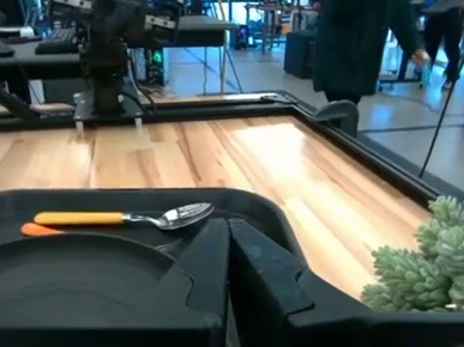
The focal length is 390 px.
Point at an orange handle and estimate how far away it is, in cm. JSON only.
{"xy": [48, 218], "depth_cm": 41.7}
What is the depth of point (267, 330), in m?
0.069
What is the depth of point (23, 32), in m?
1.818
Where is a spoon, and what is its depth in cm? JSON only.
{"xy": [190, 213], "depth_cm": 41.2}
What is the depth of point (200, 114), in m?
0.769
